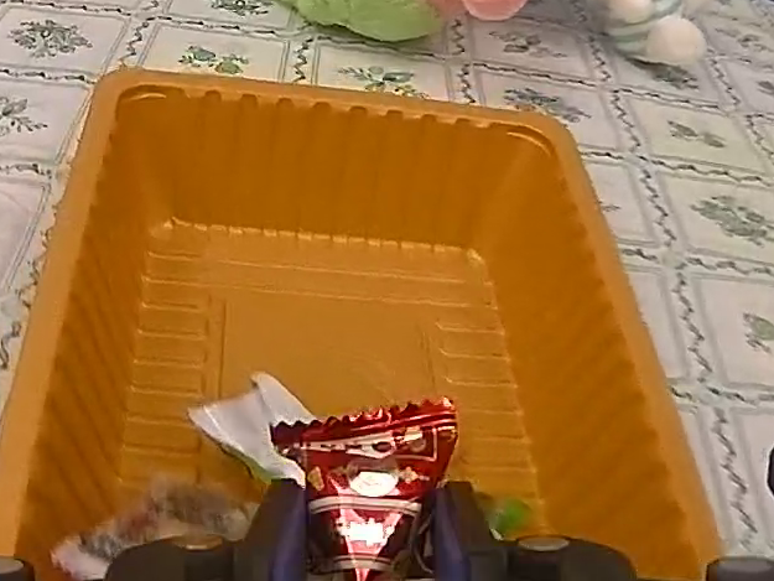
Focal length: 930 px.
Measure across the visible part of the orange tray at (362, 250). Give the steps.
Real size ≈ 21.4 cm
Opposite edges: (29, 323), (645, 328)
Size in the image = √((645 − 29)² + (328 − 323)²) = 616 px
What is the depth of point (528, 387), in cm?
37.5
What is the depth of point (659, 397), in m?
0.303
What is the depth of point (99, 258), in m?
0.331
